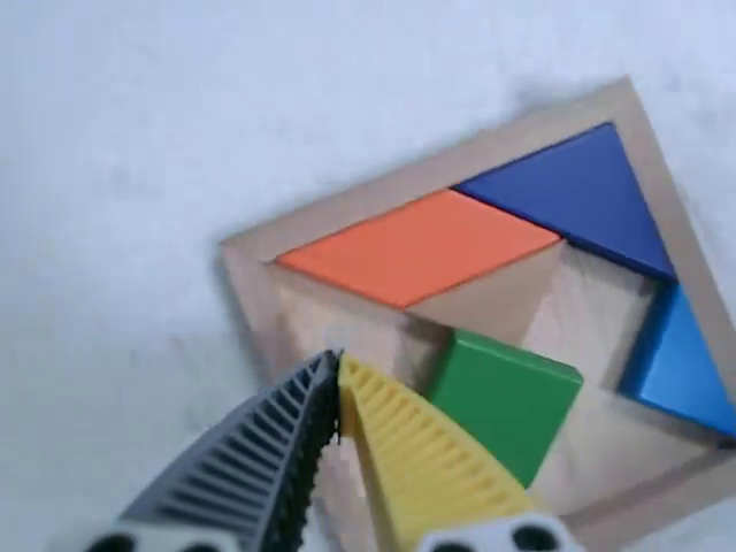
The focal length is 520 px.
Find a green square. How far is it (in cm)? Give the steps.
Position in the image: (506, 392)
Edges: (434, 367), (557, 431)
Size in the image = √((557 − 434)² + (431 − 367)²) = 139 px
Physical size ≈ 3.6 cm
Depth = focal length × physical size ÷ size in the image = 520 × 3.6 ÷ 139 = 13.5 cm
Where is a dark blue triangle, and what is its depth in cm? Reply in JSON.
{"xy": [575, 190], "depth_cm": 13.9}
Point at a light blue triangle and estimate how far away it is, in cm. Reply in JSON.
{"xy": [679, 362], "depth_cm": 14.0}
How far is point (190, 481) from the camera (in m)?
0.085
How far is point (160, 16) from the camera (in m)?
0.152
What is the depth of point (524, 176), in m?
0.139
